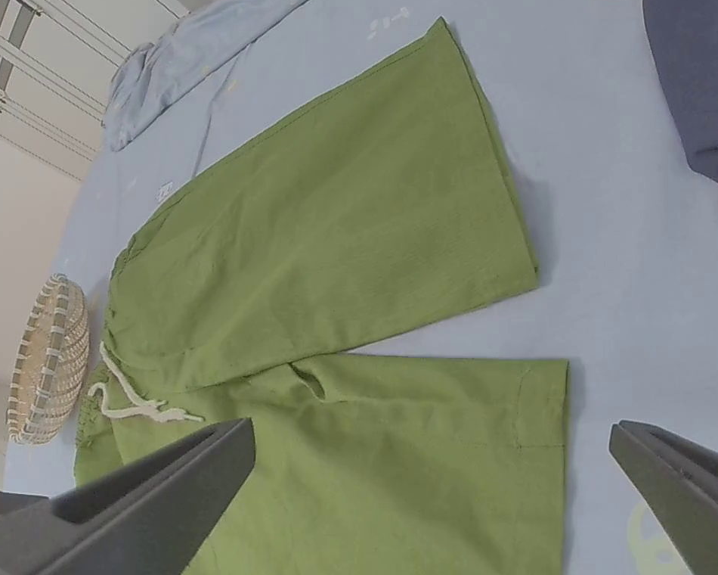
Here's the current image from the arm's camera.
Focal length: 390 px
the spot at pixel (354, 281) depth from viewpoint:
23 centimetres
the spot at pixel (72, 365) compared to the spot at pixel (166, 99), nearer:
the spot at pixel (72, 365)
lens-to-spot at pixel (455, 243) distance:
20 centimetres
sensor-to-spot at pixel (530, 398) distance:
16 centimetres
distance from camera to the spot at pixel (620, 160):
17 centimetres
